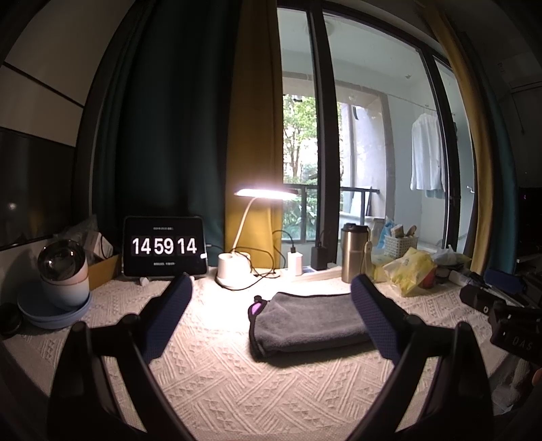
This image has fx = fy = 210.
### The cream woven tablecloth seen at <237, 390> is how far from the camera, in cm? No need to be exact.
It's about 19 cm away.

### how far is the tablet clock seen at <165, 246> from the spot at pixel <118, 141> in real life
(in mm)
393 mm

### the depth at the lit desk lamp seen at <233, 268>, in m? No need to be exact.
Its depth is about 0.54 m.

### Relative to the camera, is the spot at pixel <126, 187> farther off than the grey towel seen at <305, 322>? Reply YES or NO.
YES.

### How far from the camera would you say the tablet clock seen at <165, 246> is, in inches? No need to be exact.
It's roughly 21 in from the lens.

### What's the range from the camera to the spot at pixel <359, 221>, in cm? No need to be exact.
235 cm, roughly.

